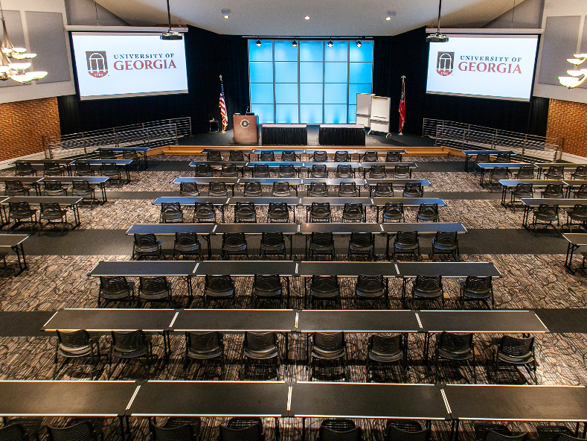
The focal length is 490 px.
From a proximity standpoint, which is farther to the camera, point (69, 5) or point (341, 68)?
point (341, 68)

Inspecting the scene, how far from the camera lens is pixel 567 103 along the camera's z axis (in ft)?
60.1

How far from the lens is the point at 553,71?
18.3 meters

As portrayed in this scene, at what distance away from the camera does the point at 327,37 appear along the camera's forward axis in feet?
78.8

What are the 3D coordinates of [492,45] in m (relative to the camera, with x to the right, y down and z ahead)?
(8.04, -7.09, 19.49)

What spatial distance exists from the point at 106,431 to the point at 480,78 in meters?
19.3

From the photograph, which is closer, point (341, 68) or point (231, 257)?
point (231, 257)

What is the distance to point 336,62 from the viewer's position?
24.7 metres

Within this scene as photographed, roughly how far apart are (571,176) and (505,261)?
688cm

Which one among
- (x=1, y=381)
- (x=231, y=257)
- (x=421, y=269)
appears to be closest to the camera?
(x=1, y=381)

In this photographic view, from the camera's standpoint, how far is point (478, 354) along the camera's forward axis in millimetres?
7749

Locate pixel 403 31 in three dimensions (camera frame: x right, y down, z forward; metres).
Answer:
(5.15, -8.81, 22.59)

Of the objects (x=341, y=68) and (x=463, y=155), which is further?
(x=341, y=68)

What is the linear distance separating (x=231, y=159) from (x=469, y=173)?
8.58 m

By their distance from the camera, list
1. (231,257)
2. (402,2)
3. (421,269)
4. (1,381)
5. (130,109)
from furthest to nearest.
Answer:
(130,109) → (402,2) → (231,257) → (421,269) → (1,381)

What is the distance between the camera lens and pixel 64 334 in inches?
282

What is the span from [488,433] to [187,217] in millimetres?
9840

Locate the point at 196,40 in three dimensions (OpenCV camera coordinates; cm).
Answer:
(-442, -816, 2214)

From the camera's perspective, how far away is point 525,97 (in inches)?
751

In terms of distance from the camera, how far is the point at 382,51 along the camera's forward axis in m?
23.9

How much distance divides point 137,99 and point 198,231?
43.3 feet

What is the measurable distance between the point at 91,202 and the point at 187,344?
8948mm

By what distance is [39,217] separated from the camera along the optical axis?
12986mm
